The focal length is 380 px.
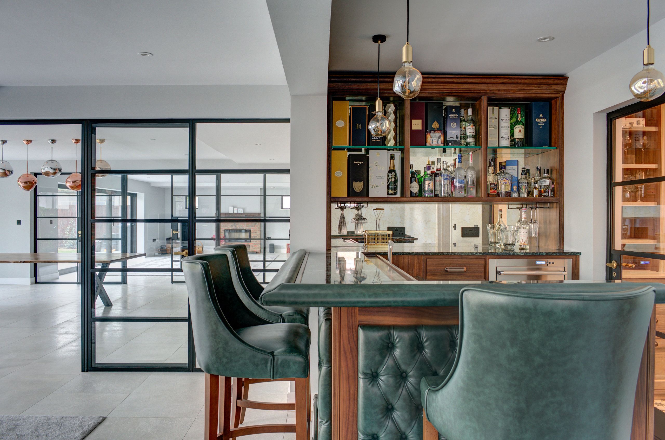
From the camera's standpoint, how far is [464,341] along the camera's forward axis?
2.77 ft

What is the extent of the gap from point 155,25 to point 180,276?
201 cm

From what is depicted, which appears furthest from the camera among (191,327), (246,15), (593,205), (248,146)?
(248,146)

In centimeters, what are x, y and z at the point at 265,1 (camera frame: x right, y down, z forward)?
(-36, -118, 207)

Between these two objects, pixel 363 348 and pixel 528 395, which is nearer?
pixel 528 395

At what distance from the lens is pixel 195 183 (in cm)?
345

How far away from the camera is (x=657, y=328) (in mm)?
2477

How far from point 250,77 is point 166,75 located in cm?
68

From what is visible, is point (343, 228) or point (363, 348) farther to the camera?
point (343, 228)

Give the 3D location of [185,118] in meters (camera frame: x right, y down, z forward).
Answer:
(-1.29, -0.89, 3.37)

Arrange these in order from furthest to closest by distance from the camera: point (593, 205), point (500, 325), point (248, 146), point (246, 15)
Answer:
point (248, 146), point (593, 205), point (246, 15), point (500, 325)

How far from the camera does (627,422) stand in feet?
2.81

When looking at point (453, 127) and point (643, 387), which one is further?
point (453, 127)

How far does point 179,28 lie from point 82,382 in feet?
9.33

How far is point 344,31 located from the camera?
2.46 metres

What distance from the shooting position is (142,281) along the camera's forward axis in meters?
3.45

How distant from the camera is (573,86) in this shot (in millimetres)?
3178

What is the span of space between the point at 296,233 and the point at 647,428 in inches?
91.3

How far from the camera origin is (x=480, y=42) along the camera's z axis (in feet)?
8.63

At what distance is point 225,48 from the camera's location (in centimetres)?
267

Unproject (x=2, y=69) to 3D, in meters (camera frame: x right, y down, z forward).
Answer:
(-2.58, -1.17, 2.98)

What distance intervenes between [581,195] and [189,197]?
331 cm

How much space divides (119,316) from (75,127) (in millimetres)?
2361
